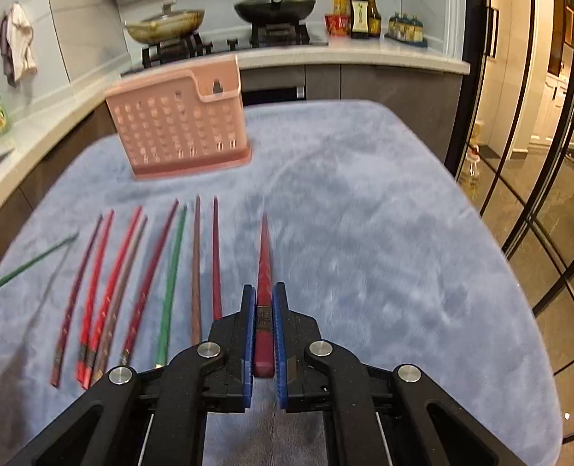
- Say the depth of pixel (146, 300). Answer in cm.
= 24.3
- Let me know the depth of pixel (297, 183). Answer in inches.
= 13.9
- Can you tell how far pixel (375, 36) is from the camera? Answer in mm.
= 1032
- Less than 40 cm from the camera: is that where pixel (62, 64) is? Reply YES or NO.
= NO
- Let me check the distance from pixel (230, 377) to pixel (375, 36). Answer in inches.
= 55.5
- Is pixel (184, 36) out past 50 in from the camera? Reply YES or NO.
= NO
